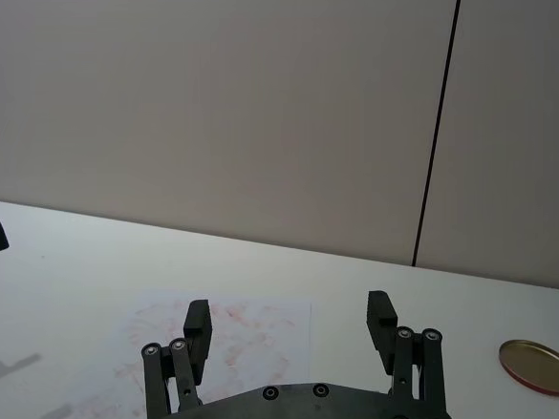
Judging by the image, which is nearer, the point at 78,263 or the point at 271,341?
the point at 271,341

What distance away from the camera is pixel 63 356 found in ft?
1.14

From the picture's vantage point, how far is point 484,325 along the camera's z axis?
416 millimetres

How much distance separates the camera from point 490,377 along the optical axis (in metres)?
0.35

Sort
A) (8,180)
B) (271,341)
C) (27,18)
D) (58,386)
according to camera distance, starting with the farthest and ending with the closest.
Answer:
1. (8,180)
2. (27,18)
3. (271,341)
4. (58,386)

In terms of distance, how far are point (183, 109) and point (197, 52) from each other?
0.273 feet

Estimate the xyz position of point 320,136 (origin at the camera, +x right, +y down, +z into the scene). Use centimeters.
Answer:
(5.8, -10.3, 52.7)

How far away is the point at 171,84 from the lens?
1.810ft

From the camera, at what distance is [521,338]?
0.40 metres

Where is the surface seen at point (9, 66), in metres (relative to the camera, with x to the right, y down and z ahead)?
(-0.428, -0.227, 0.592)

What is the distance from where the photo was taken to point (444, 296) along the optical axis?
0.46 meters

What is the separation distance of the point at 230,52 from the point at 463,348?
0.46 meters

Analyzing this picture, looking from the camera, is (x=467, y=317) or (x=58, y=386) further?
(x=467, y=317)

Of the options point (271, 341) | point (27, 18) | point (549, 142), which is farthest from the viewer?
point (27, 18)

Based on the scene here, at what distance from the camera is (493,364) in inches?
14.35

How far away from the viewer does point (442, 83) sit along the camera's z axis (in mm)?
468

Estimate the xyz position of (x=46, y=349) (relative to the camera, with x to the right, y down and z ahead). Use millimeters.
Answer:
(-222, 134, 355)

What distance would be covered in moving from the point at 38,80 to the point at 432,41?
58.3 centimetres

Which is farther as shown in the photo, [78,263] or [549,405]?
[78,263]

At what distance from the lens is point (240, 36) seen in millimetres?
510

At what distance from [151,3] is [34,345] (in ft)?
1.50

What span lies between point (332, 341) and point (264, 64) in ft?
1.20

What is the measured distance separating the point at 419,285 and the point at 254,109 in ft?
1.07
